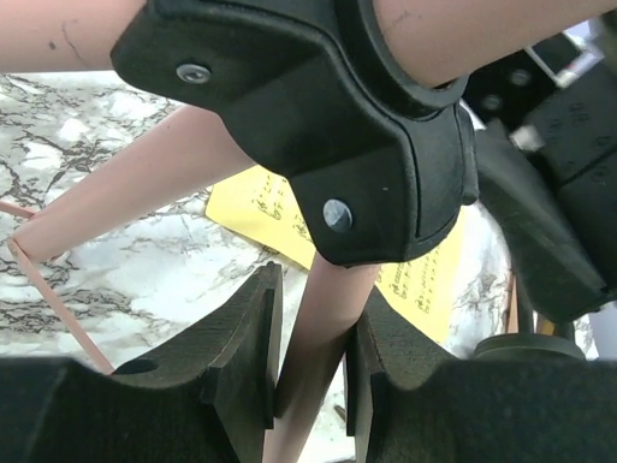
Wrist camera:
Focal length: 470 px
Depth estimate for the spot at pixel (583, 259), please. Measure in millimeters. Just the number.
Answer: 144
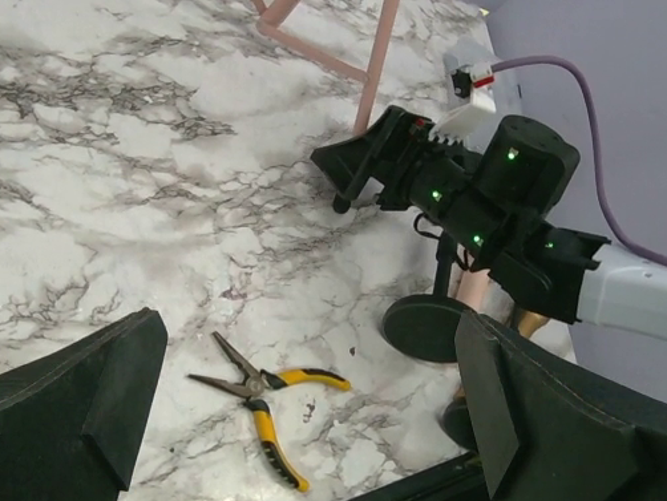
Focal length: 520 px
Depth estimate for the spot at pixel (298, 483), please. Measure in millimeters. Just the number.
Answer: 453
